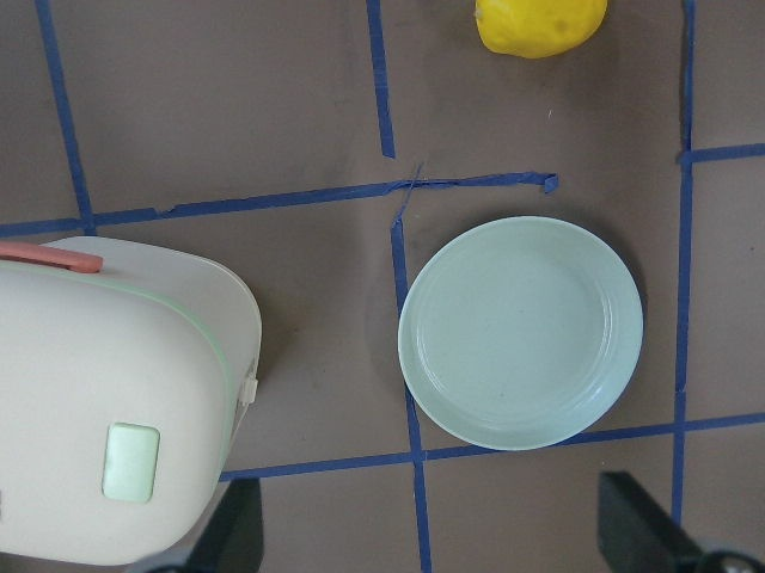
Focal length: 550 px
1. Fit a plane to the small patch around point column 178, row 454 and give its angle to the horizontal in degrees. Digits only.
19
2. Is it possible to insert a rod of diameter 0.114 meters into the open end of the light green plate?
Yes
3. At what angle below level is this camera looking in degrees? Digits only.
76
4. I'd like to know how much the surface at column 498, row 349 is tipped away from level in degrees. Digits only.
1
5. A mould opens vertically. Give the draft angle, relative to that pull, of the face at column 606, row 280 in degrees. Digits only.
69
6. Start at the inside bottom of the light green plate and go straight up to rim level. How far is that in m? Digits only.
0.014
